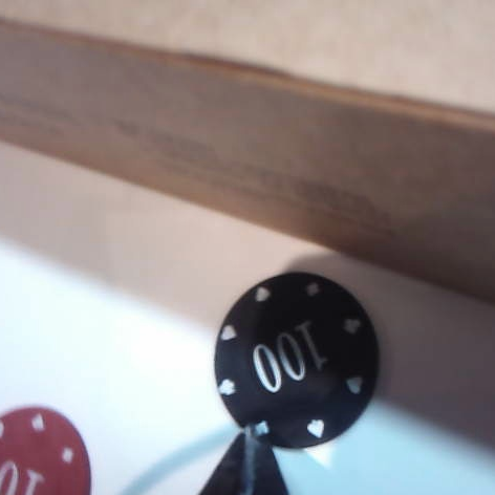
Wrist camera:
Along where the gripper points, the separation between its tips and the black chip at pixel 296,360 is 1.6 centimeters.
